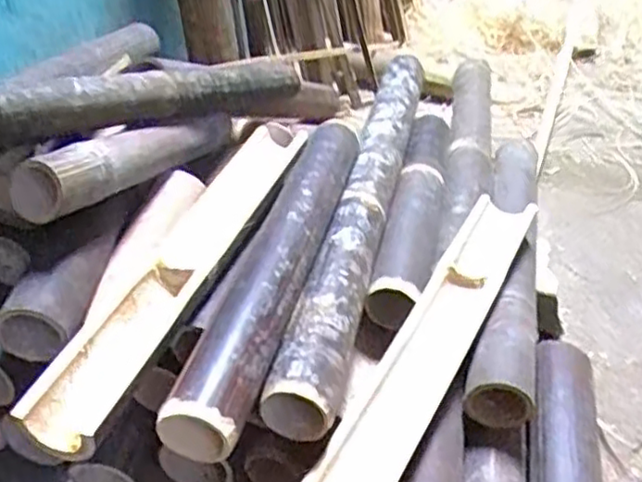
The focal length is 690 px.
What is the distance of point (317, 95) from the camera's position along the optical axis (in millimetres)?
1238

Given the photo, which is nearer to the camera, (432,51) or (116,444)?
(116,444)

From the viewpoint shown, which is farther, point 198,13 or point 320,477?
point 198,13

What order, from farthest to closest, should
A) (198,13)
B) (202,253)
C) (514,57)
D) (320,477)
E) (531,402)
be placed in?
(514,57), (198,13), (202,253), (531,402), (320,477)

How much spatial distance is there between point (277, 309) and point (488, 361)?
0.689 feet

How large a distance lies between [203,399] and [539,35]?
1.330 m

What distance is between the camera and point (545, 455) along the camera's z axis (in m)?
0.624

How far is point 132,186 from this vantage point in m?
0.764

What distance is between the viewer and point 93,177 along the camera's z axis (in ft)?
2.226

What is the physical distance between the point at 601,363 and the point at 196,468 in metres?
0.473

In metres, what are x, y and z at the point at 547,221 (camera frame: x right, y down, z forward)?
(0.340, -0.028, 1.030)

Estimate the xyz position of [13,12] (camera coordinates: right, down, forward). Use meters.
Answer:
(-0.434, -0.322, 0.969)

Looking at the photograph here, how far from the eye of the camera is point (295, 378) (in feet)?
1.810

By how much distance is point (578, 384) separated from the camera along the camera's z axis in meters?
0.701

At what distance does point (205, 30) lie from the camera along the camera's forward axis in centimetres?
138.0

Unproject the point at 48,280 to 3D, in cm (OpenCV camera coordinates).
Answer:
(-24.6, 3.6, 62.0)

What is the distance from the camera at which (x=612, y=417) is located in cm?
72.7

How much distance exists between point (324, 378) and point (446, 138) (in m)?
0.532

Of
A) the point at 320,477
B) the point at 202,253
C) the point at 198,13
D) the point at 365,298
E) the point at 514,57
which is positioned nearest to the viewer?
the point at 320,477

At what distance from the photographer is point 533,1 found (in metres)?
1.648

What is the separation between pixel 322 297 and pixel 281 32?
3.449 feet

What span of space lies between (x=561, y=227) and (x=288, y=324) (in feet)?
1.898

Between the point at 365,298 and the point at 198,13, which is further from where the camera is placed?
the point at 198,13
